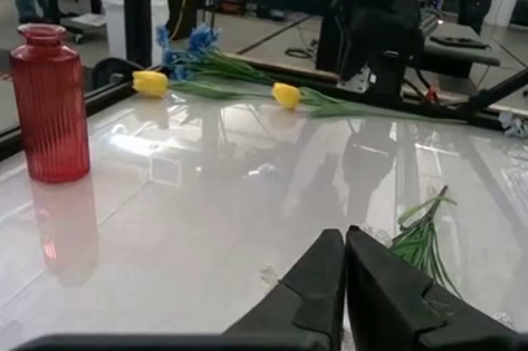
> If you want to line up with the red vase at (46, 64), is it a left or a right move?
Left.
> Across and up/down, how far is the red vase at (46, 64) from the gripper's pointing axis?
Left 224 mm; up 23 mm.
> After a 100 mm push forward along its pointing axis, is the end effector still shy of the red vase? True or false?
True.
